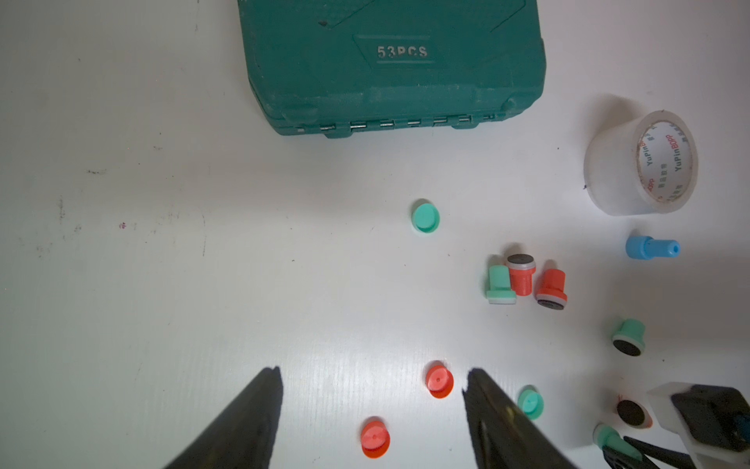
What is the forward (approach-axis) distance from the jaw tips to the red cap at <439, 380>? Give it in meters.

0.104 m along the approach axis.

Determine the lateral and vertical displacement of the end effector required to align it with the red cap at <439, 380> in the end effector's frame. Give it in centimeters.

Shift 6.3 cm to the right and 14.5 cm down.

